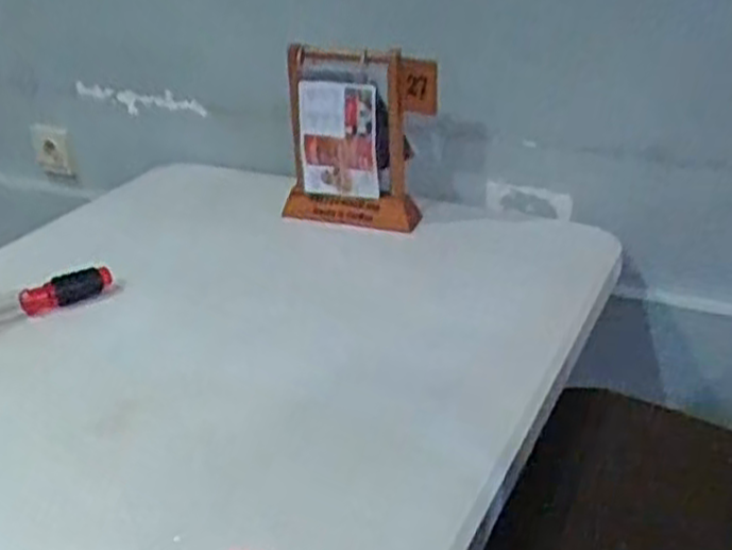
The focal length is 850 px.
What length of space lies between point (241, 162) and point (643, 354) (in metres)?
0.663

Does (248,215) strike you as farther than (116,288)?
Yes

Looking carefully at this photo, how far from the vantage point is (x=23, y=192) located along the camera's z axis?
5.799 ft

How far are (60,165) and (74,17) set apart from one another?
0.872 feet

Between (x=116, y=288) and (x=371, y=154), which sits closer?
(x=116, y=288)

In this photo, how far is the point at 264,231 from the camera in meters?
1.070

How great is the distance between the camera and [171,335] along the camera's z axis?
0.909 m

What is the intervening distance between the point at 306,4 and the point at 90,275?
0.412 meters

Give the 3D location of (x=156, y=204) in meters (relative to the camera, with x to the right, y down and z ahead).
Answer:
(-0.264, -0.088, 1.063)

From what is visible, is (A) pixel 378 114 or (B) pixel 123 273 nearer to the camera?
(B) pixel 123 273

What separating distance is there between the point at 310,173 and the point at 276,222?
0.257 ft

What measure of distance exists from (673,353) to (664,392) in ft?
0.175

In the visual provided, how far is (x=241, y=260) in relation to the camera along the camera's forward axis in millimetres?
993

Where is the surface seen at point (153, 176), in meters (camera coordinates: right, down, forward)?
(-0.288, -0.134, 1.141)

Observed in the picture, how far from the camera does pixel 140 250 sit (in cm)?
98.0

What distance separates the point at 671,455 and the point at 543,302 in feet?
0.807

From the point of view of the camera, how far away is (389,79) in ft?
3.419

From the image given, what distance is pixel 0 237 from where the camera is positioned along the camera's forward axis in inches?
74.90

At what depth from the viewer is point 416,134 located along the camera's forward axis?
1086mm

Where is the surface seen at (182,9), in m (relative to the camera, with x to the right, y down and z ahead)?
(-0.273, -0.395, 1.251)

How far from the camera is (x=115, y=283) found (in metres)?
0.970
